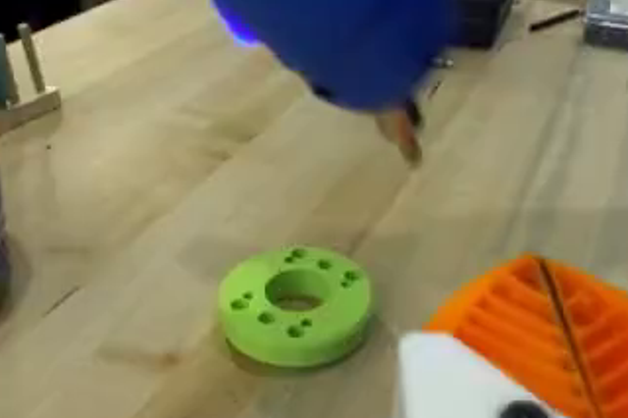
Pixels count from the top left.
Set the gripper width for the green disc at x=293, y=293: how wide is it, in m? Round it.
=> 0.08
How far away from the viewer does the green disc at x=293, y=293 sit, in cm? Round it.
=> 43
